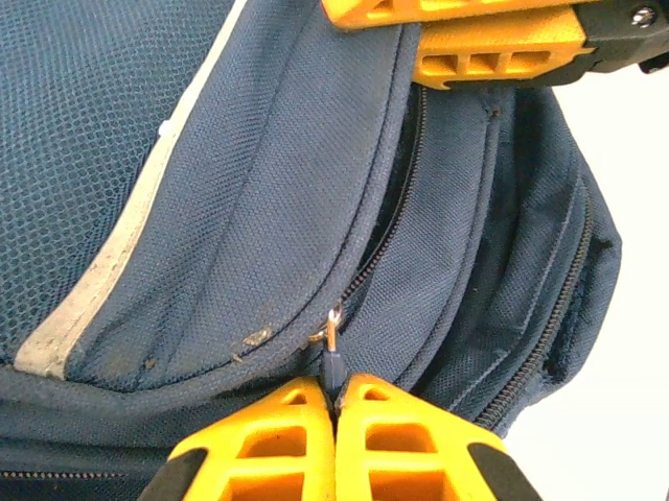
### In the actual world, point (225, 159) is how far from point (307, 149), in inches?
0.7 in

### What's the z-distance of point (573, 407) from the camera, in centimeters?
18.9 cm

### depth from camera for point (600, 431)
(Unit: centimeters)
18.7 cm

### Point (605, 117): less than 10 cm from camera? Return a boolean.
False

